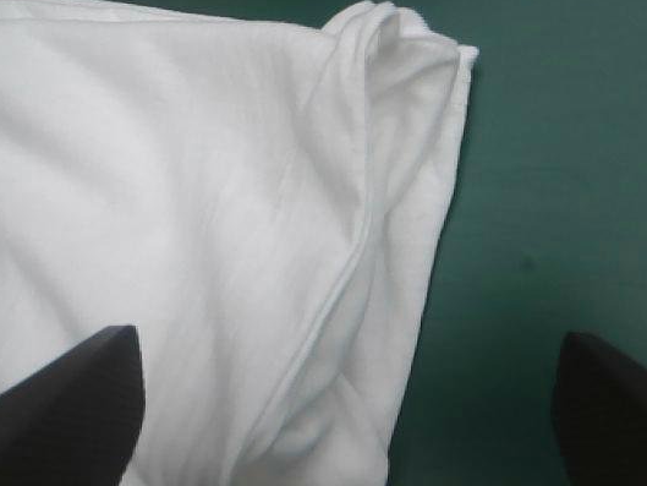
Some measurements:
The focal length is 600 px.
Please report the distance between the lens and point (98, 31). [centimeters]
Looks like 24.7 centimeters.
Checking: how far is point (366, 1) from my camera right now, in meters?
0.210 meters.
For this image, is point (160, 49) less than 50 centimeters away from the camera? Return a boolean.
True
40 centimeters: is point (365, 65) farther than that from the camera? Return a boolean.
False
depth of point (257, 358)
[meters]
It's roughly 0.198 meters from the lens.
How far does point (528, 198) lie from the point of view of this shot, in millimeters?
About 185 millimeters.
